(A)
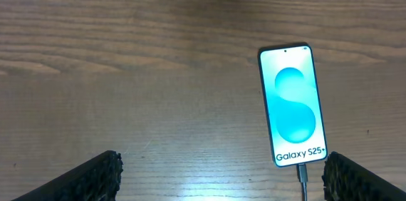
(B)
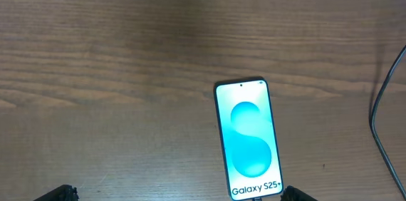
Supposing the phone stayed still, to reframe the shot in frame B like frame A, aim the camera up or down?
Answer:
Down.
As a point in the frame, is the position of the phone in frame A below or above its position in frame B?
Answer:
Above.
